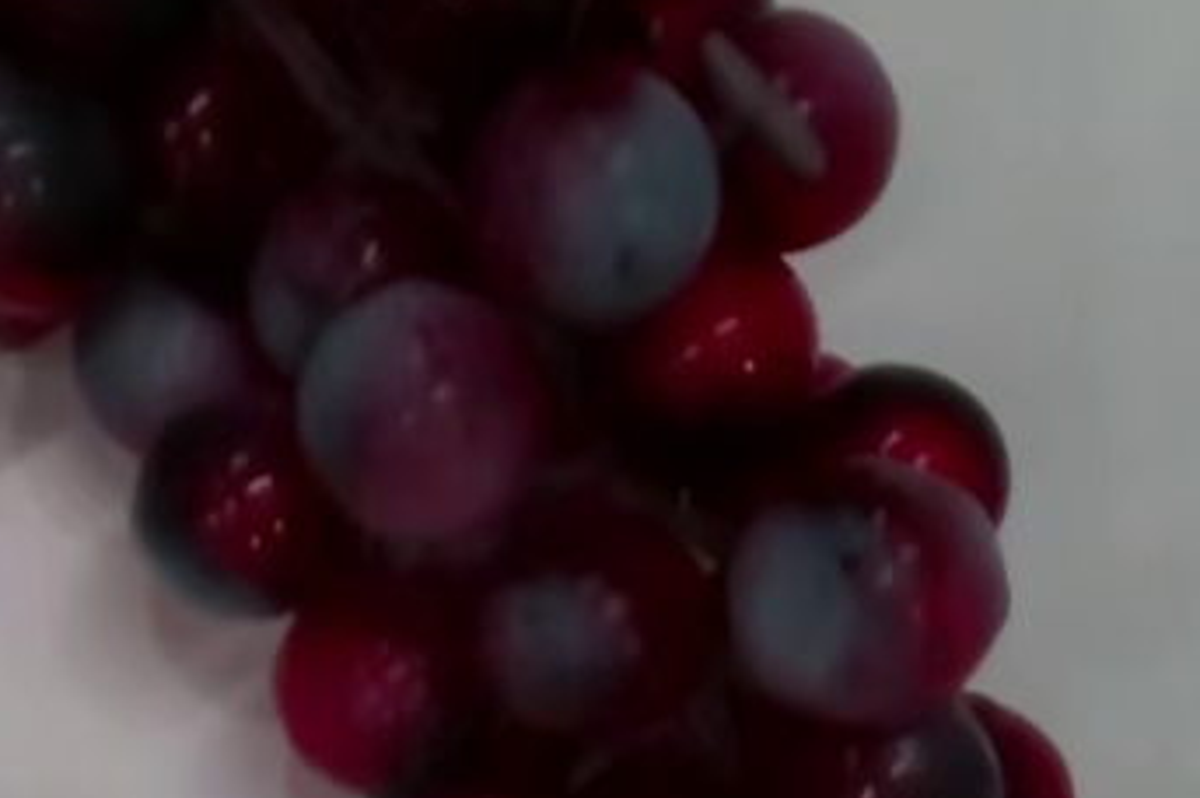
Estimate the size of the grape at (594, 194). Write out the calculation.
Real size: about 1.7 cm
Endpoints: (528, 294), (666, 87)
Size in the image = sqrt((666 - 528)^2 + (294 - 87)^2) = 249 px
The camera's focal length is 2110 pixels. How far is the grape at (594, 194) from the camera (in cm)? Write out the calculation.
Depth = focal length * real size / size in the image = 2110 * 1.7 / 249 = 14.4 cm
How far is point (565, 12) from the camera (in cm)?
15.8
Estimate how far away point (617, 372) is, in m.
0.16
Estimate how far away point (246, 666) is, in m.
0.19
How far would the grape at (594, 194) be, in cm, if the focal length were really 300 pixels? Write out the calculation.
Depth = focal length * real size / size in the image = 300 * 1.7 / 249 = 2.0 cm
